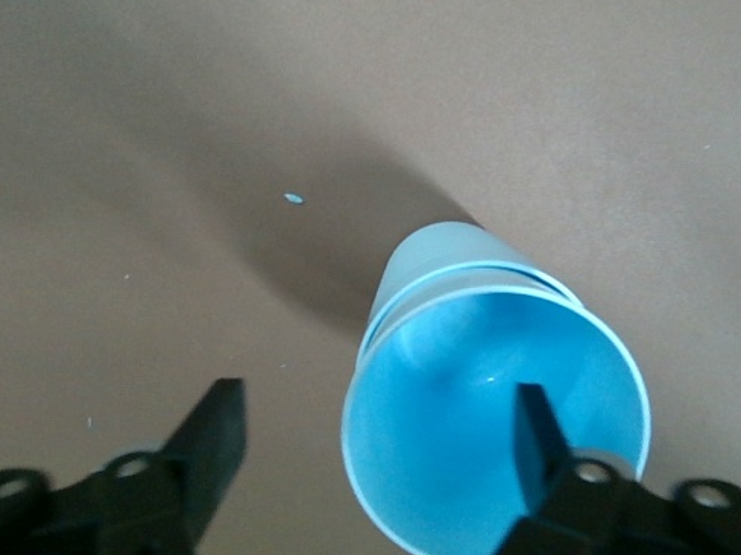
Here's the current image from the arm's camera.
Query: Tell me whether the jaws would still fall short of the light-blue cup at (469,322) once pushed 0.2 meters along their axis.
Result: No.
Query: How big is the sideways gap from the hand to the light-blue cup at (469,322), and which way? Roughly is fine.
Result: Right: 3 centimeters.
